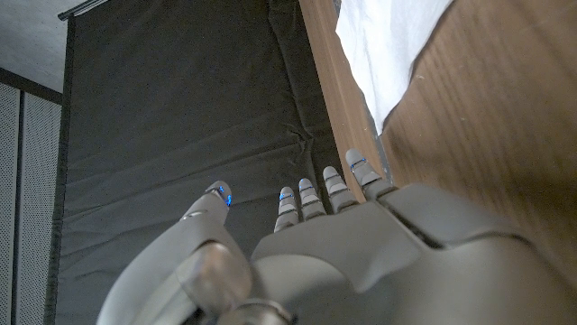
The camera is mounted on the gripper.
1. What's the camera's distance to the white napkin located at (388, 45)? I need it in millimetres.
About 156 millimetres.
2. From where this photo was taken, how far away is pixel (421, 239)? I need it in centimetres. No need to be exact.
About 6 centimetres.
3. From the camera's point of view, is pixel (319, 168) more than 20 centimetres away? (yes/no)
Yes.
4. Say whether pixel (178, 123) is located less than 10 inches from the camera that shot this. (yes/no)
No.
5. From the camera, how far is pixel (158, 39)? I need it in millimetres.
About 653 millimetres.
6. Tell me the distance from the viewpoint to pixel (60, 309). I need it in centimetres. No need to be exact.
About 51 centimetres.
